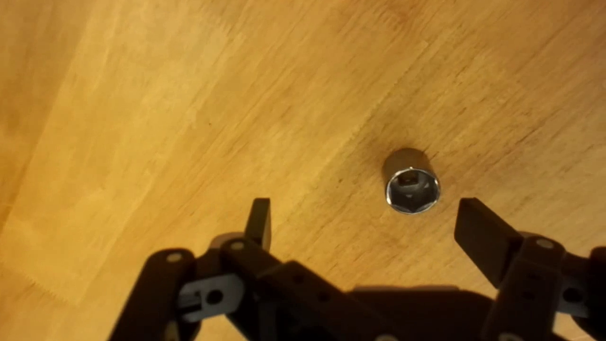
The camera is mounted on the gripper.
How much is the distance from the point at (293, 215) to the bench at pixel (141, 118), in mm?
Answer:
That's roughly 111 millimeters.
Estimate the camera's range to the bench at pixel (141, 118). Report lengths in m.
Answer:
That's 0.21 meters.
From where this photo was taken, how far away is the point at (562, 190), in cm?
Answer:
19 centimeters or so.
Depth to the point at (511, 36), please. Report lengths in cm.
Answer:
The point at (511, 36) sits about 16 centimeters away.
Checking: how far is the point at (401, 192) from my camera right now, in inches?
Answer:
I'd estimate 7 inches.
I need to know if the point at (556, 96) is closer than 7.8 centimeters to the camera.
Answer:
no
